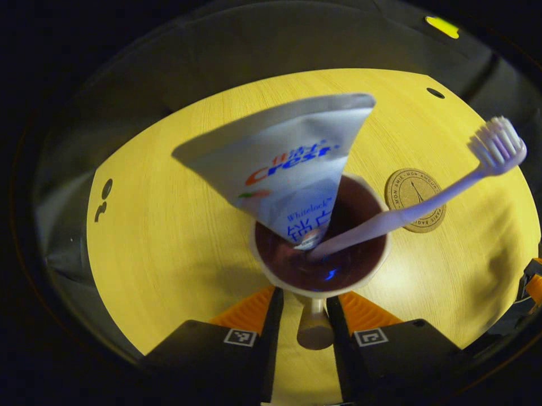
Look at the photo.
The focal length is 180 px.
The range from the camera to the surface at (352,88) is 10.1 in.
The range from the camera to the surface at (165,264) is 8.3 in.
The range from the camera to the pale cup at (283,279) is 3.4 in.
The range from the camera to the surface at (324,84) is 10.7 in.
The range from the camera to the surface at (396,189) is 7.2 in.
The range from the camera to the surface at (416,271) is 5.7 in.
